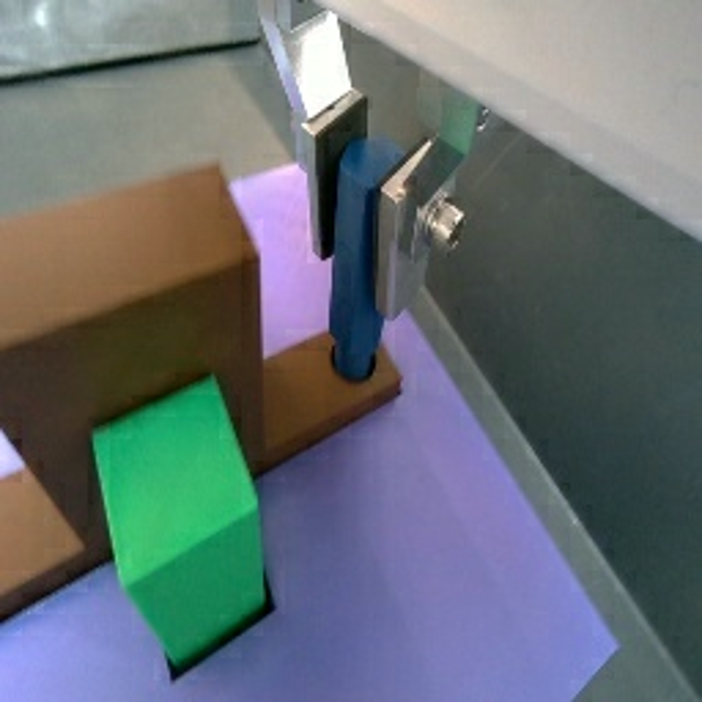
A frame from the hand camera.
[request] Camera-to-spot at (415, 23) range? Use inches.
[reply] 3.0 inches
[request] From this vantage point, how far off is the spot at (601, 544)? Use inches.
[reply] 8.5 inches
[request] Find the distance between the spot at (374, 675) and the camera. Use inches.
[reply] 5.2 inches
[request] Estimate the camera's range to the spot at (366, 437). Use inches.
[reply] 6.8 inches
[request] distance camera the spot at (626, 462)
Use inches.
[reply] 8.0 inches
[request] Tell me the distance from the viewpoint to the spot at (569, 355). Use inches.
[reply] 8.7 inches
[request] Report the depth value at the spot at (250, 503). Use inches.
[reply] 3.8 inches
